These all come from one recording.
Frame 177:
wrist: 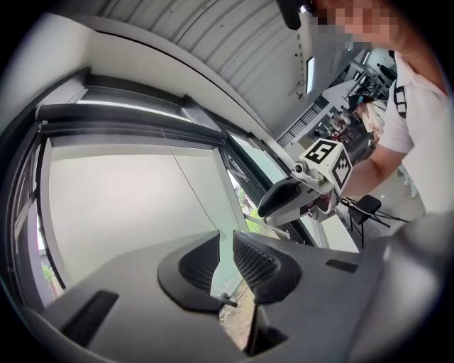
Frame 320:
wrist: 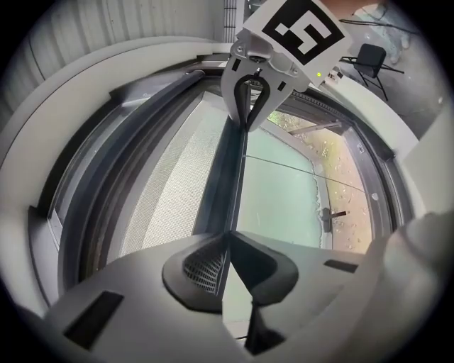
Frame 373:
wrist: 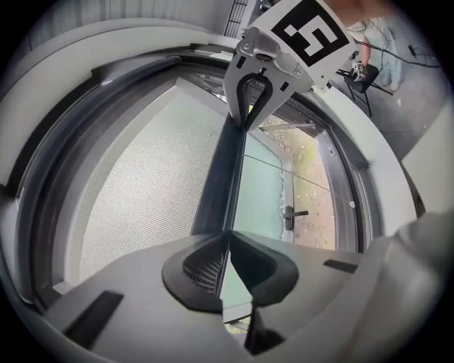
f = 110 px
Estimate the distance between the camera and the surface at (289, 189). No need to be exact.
That's 22 inches.
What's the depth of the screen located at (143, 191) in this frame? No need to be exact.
Approximately 9 inches.
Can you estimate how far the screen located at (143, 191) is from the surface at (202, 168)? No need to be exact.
Best guess: 7 inches.
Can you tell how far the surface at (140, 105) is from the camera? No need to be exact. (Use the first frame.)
It's about 22 inches away.
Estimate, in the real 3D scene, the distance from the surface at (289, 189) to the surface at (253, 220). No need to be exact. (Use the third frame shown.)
I get 12 inches.
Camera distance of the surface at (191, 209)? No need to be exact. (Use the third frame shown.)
About 11 inches.
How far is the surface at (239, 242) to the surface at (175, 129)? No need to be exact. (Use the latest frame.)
About 15 inches apart.
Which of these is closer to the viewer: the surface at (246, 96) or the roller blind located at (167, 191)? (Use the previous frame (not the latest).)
The surface at (246, 96) is nearer.
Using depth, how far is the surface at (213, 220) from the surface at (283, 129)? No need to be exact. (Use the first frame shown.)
They're about 190 inches apart.
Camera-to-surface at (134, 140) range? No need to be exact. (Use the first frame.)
The depth is 12 inches.
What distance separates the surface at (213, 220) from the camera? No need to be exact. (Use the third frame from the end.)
It's roughly 20 inches from the lens.
